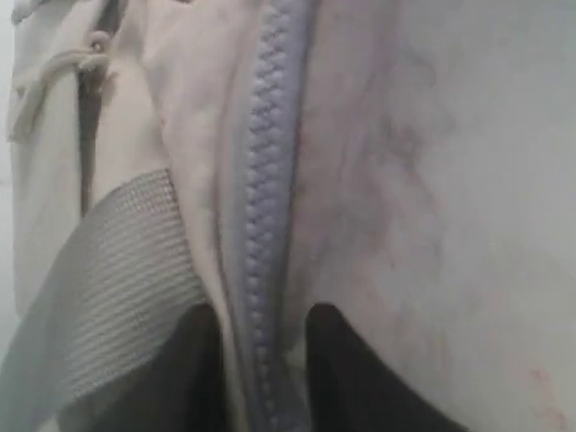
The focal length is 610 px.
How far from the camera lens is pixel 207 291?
0.376 ft

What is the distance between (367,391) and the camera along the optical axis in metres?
0.087

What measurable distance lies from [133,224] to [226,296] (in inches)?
0.92

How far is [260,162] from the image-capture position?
4.55 inches

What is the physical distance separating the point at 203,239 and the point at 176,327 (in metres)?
0.018

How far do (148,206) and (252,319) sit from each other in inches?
1.21

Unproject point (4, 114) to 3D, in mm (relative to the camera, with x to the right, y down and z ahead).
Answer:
(-119, -42, 249)

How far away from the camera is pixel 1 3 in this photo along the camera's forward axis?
273 mm

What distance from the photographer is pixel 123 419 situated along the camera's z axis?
3.12 inches

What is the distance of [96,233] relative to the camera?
0.118 m

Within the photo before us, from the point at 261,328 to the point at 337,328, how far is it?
0.046ft

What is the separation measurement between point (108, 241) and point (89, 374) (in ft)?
0.081

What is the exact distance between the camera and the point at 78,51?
5.50 inches

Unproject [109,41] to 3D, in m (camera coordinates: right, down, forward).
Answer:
(-0.043, -0.042, 0.143)

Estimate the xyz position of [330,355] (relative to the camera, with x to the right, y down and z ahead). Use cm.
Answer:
(0.7, 2.2, 9.9)

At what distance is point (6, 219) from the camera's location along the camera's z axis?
231 mm

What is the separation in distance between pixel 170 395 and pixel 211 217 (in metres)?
0.041

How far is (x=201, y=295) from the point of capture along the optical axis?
0.116 meters
